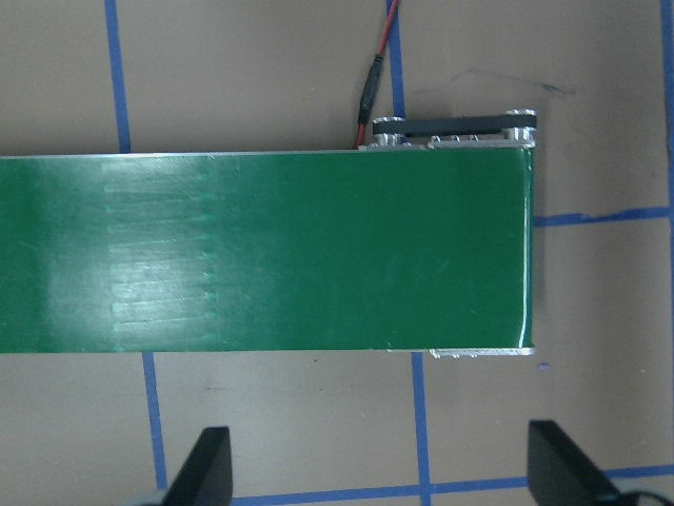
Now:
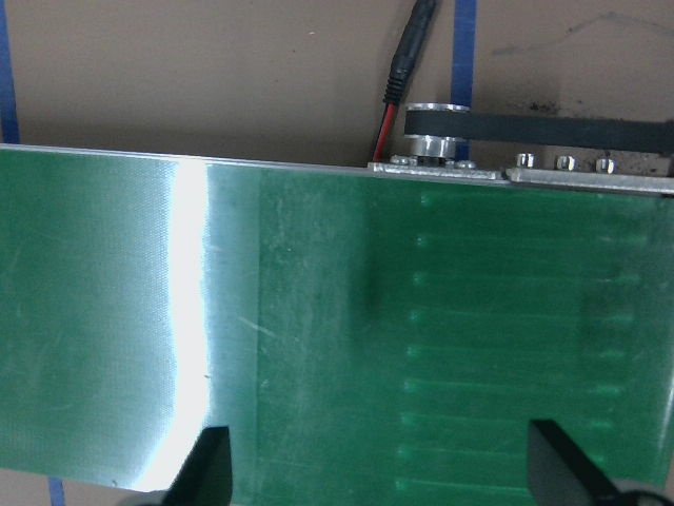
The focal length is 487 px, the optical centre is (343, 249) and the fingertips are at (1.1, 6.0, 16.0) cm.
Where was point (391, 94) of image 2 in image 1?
[361, 117]
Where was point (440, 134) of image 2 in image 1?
[392, 132]
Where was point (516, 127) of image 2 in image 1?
[429, 125]
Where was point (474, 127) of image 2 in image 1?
[408, 127]
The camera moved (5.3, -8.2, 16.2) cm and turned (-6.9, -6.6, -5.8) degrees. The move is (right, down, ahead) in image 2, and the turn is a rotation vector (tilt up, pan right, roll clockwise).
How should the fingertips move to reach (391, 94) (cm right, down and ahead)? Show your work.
Match in image 1: (361, 117)
Lens distortion: small
Corrected for the turn = (361, 117) rotated by (6.9, 6.6, 5.8) degrees = (437, 55)
Shift in x = 437 - 391 = 46 px
Pixels from centre = 437 - 343 = 94 px
Depth = (focal length * move right - pixels from centre * move ahead) / shift = (487 * 5.3 - 94 * 16.2) / 46 = (2581.1 - 1522.8) / 46 = 1058.3 / 46 = 23.0 cm
Right of the camera = (x - centre x) * depth / focal length = (391 - 343) * 23.0 / 487 = 2.3 cm
Down from the camera = (y - centre y) * depth / focal length = (94 - 249) * 23.0 / 487 = -7.3 cm
Offset = (right, down, depth) - fingertips = (2.3, -7.3, 23.0) - (1.1, 6.0, 16.0) = (1.2, -13.3, 7.0) cm
Would closing now pinch that exact spot? no
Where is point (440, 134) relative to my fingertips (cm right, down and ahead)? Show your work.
Match in image 1: (392, 132)
Lens distortion: small
Corrected for the turn = (392, 132) rotated by (6.9, 6.6, 5.8) degrees = (468, 74)
Shift in y = 74 - 134 = -60 px
Pixels from centre = 74 - 249 = -175 px
Depth = (focal length * move down - pixels from centre * move ahead) / shift = (487 * (-8.2) - (-175) * 16.2) / (-60) = (-3993.4 - (-2835)) / (-60) = -1158.4 / (-60) = 19.3 cm
Right of the camera = (x - centre x) * depth / focal length = (440 - 343) * 19.3 / 487 = 3.8 cm
Down from the camera = (y - centre y) * depth / focal length = (134 - 249) * 19.3 / 487 = -4.6 cm
Offset = (right, down, depth) - fingertips = (3.8, -4.6, 19.3) - (1.1, 6.0, 16.0) = (2.7, -10.6, 3.3) cm
Would closing now pinch that exact spot? no
